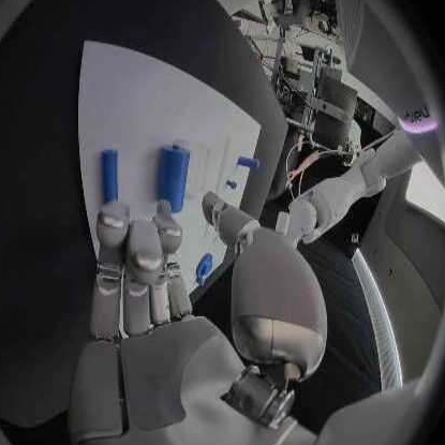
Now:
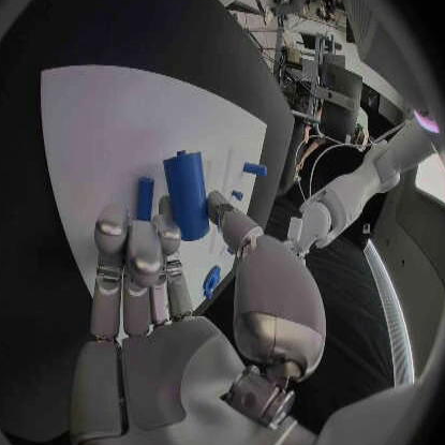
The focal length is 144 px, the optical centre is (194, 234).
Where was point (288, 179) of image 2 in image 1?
[280, 184]
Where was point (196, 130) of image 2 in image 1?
[199, 119]
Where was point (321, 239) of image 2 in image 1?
[307, 235]
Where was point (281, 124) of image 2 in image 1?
[274, 126]
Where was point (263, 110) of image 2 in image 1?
[258, 111]
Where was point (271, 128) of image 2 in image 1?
[265, 129]
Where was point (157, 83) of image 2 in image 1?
[170, 73]
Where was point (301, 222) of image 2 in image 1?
[289, 217]
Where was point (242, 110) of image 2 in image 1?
[239, 108]
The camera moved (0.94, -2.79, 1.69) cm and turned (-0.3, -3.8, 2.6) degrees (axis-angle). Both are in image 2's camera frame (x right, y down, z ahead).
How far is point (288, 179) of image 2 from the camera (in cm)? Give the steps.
Match in image 1: (280, 184)
Lens distortion: too large to triangulate
Depth ≈ 124.2 cm
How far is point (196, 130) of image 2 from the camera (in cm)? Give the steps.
Match in image 1: (199, 119)
Lens distortion: too large to triangulate
Depth ≈ 15.0 cm
